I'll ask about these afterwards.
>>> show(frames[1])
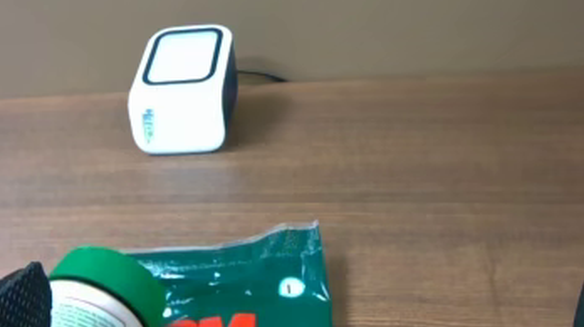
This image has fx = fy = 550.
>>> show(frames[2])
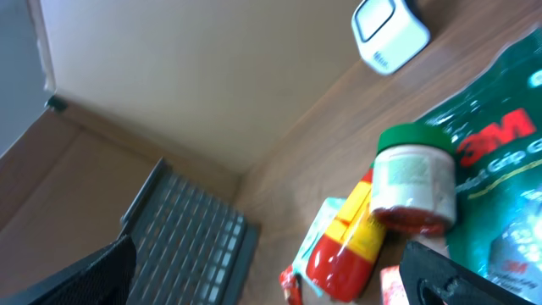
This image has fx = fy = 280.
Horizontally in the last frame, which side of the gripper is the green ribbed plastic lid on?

right

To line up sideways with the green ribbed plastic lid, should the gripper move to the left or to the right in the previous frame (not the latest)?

left

